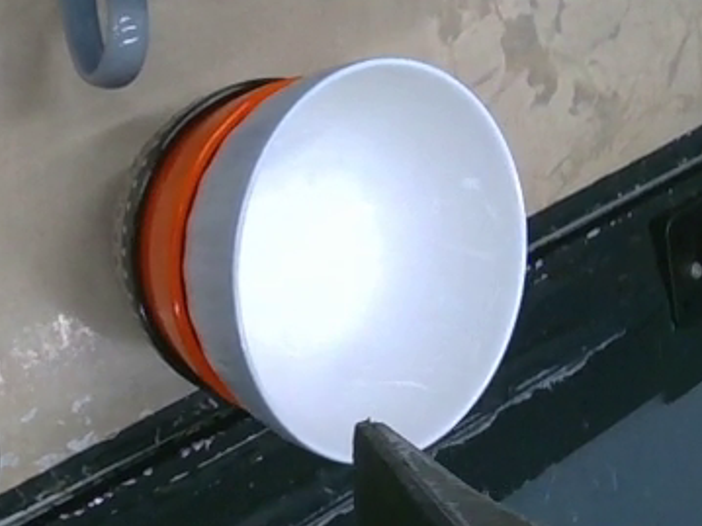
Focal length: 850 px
spatial distance pixel column 81, row 243 to the orange bowl located at column 167, row 239	3in
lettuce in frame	nope
